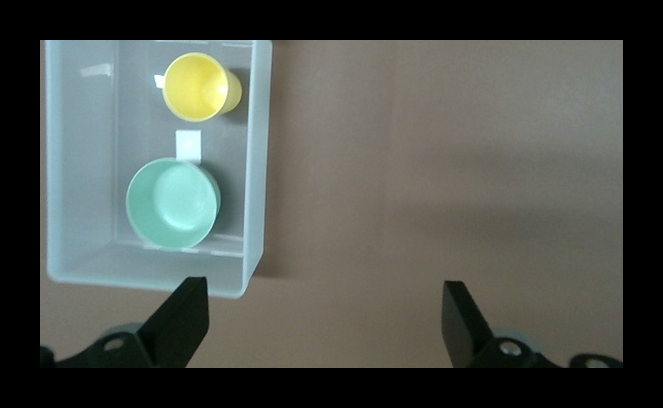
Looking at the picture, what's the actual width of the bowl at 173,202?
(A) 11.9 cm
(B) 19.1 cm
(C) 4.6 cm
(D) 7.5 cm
A
